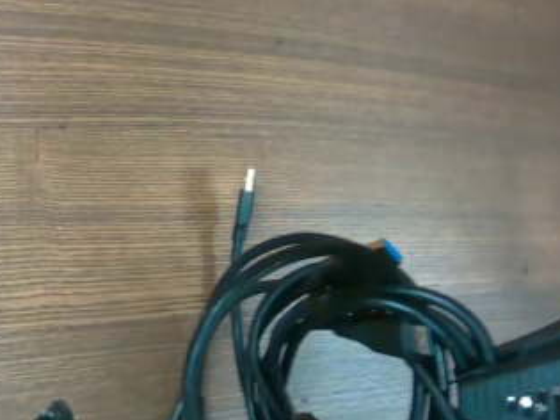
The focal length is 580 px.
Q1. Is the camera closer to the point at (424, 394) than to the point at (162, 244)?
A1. yes

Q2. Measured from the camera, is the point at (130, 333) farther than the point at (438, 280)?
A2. no

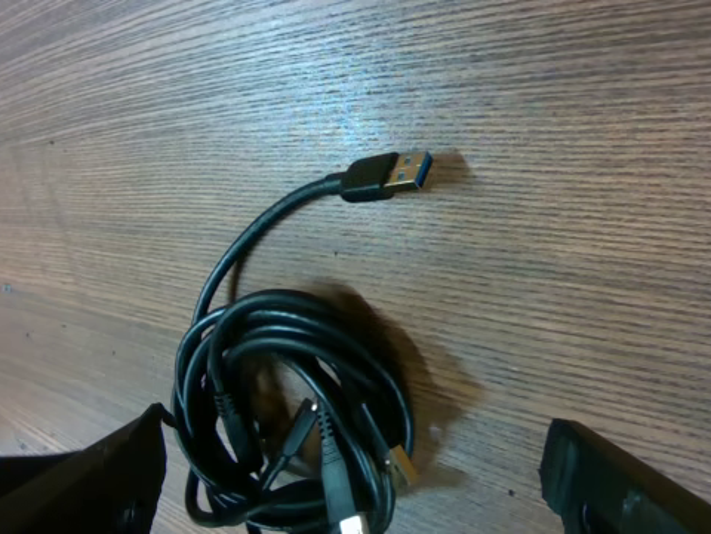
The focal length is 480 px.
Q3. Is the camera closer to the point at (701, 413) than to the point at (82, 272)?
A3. yes

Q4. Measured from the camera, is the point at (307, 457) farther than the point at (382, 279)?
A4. yes

